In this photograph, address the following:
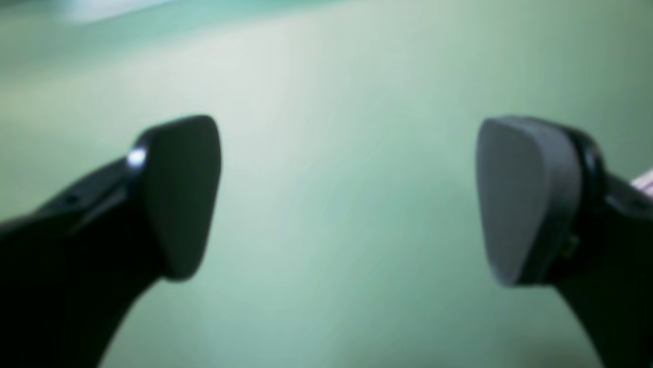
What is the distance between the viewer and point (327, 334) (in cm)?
25.5

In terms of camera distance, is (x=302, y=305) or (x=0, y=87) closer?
(x=302, y=305)

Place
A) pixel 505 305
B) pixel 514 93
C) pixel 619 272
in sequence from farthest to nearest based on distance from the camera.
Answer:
pixel 514 93
pixel 505 305
pixel 619 272

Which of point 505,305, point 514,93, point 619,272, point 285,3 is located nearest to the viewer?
point 619,272

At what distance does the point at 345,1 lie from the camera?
391 millimetres

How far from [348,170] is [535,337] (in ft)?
0.55

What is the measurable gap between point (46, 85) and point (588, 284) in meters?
0.47

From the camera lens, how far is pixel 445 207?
28.4 centimetres

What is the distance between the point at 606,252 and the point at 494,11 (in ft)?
1.19

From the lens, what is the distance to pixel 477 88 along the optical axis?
325 mm

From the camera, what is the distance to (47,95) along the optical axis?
385mm

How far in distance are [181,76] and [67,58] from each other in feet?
0.44

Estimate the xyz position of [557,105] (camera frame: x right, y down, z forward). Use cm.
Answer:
(19.2, -6.5, 31.2)

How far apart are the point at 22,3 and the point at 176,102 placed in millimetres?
274

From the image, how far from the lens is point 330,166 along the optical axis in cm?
30.7

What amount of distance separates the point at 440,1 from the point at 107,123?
32.8 centimetres

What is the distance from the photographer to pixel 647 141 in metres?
0.29

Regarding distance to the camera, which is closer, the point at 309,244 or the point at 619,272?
the point at 619,272

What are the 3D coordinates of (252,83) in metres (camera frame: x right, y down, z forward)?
(-0.066, -0.091, 0.355)

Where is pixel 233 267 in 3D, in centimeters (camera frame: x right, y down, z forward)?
(-6.3, 5.7, 28.1)

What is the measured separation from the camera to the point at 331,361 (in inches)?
9.80

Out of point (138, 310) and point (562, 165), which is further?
point (138, 310)

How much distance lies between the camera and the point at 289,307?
265 millimetres
